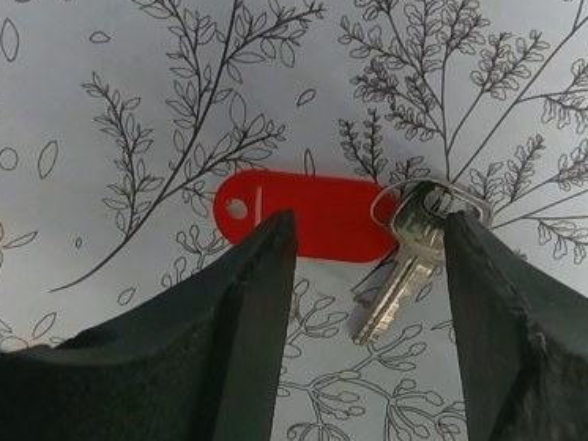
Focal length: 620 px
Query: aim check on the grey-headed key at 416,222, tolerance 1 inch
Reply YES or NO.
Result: YES
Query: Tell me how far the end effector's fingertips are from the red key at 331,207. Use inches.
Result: 0.5
